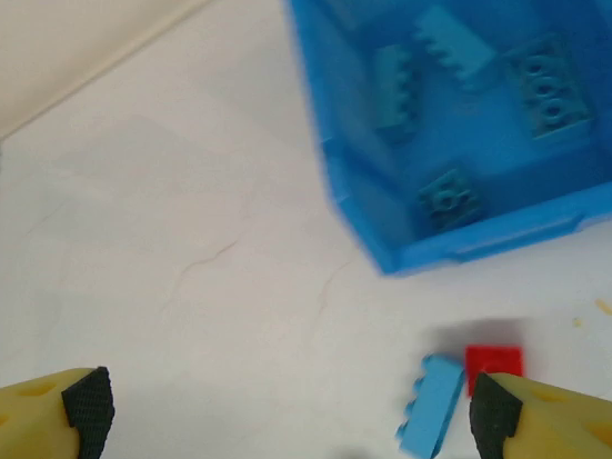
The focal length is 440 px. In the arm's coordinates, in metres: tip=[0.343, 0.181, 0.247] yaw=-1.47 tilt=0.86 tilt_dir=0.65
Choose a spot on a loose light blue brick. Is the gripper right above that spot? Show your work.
Loose light blue brick: at (432, 403)
Spot straight below the gripper: (469, 359)
Error right in the image: about -0.023 m
Error up in the image: about -0.027 m
Image right, in the arm's axes = (cos(yaw), sin(yaw)) = (cos(-1.47), sin(-1.47)) = (0.101, -0.995)
Image up, in the arm's axes = (-sin(yaw), cos(yaw)) = (0.995, 0.101)
Move = error right * image right + error up * image up = -0.023 * (0.101, -0.995) + (-0.027) * (0.995, 0.101) = (-0.029, 0.020) m
Target = tip + move = (0.343, 0.181) + (-0.029, 0.020) = (0.314, 0.201) m
Distance to move = sqrt((-0.029)^2 + 0.020^2) = 0.035 m
Lined up (within 0.02 m)? 0.035 >= 0.02, so no
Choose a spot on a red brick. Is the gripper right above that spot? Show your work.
Red brick: at (493, 362)
Spot straight below the gripper: (469, 359)
Error right in the image: about 0.014 m
Error up in the image: about -0.002 m
Image right, in the arm's axes = (cos(yaw), sin(yaw)) = (cos(-1.47), sin(-1.47)) = (0.101, -0.995)
Image up, in the arm's axes = (-sin(yaw), cos(yaw)) = (0.995, 0.101)
Move = error right * image right + error up * image up = 0.014 * (0.101, -0.995) + (-0.002) * (0.995, 0.101) = (-0.001, -0.014) m
Target = tip + move = (0.343, 0.181) + (-0.001, -0.014) = (0.342, 0.167) m
Distance to move = sqrt((-0.001)^2 + (-0.014)^2) = 0.014 m
Lined up (within 0.02 m)? 0.014 < 0.02, so yes
